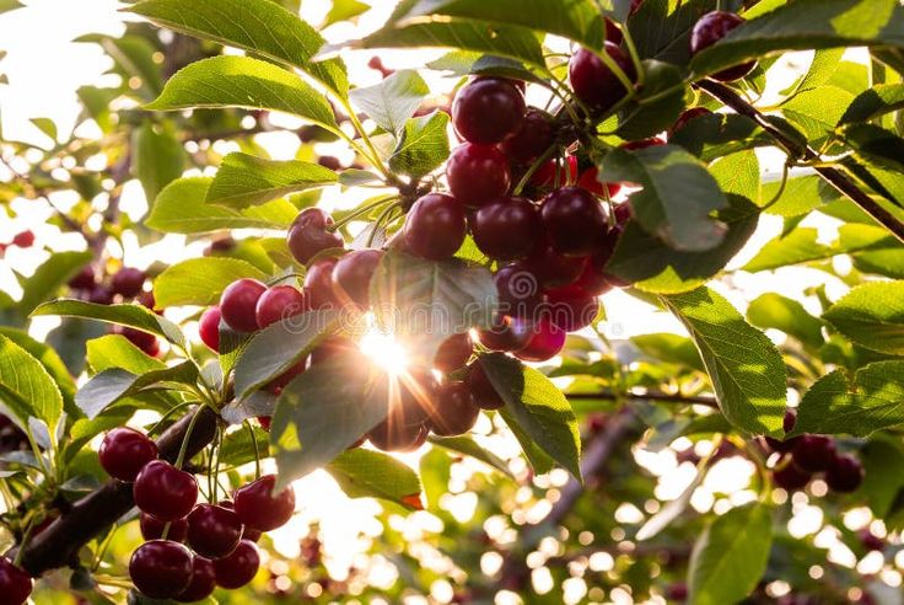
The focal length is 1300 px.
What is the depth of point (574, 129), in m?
0.377
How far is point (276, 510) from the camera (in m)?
0.420
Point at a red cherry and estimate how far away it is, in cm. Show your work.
Location: (506, 228)
Opposite edges: (473, 235), (539, 219)
Apparent size = sqrt((539 - 473)^2 + (235 - 219)^2) = 68 px
Actual size ≈ 1.9 cm
Depth = focal length * actual size / apparent size = 1300 * 1.9 / 68 = 36.3 cm
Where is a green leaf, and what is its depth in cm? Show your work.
Location: (243, 90)
Opposite edges: (167, 83), (324, 97)
Apparent size = sqrt((324 - 167)^2 + (97 - 83)^2) = 158 px
Actual size ≈ 5.0 cm
Depth = focal length * actual size / apparent size = 1300 * 5.0 / 158 = 41.1 cm
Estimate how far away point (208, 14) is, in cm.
39.4
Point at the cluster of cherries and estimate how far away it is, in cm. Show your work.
Location: (190, 523)
Opposite edges: (100, 456), (257, 569)
Apparent size = sqrt((257 - 100)^2 + (569 - 456)^2) = 193 px
Actual size ≈ 6.4 cm
Depth = focal length * actual size / apparent size = 1300 * 6.4 / 193 = 43.1 cm
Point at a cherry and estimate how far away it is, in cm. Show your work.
Location: (488, 111)
Opposite edges: (452, 122), (523, 98)
Apparent size = sqrt((523 - 452)^2 + (122 - 98)^2) = 75 px
Actual size ≈ 2.1 cm
Depth = focal length * actual size / apparent size = 1300 * 2.1 / 75 = 36.4 cm
